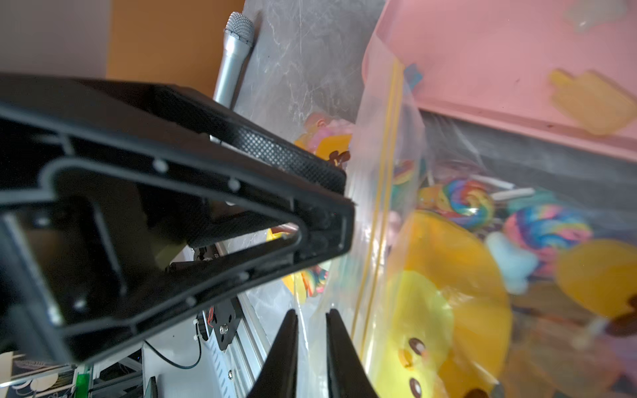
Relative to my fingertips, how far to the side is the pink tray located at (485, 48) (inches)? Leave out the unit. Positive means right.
+4.1
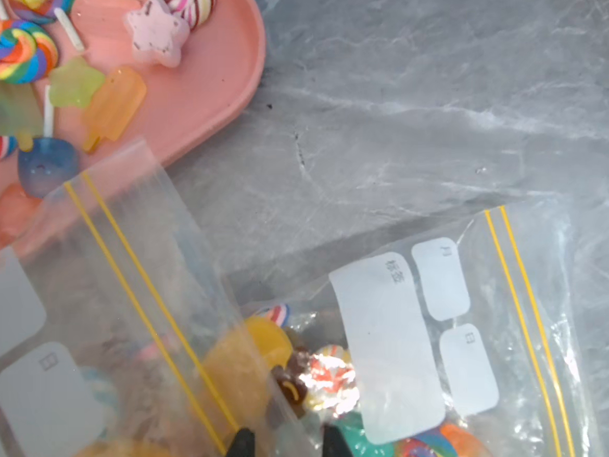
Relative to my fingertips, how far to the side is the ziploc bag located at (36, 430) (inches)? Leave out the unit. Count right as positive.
-2.5
